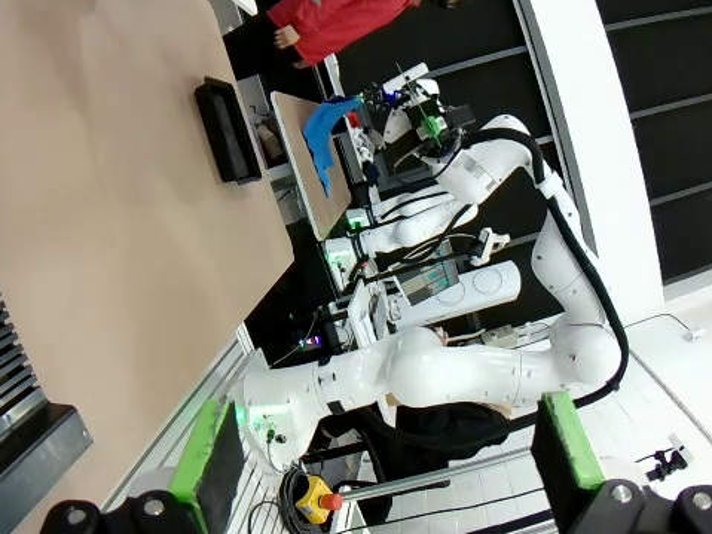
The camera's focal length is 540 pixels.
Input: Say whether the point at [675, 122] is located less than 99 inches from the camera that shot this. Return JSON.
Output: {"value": false}
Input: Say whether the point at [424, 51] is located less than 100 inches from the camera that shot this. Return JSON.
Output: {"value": false}
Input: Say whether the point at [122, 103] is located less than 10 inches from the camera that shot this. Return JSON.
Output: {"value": false}
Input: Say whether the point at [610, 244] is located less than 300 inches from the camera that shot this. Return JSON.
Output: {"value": true}
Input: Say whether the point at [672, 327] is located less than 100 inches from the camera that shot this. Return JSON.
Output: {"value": false}
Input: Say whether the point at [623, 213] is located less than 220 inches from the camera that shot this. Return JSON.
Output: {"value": true}
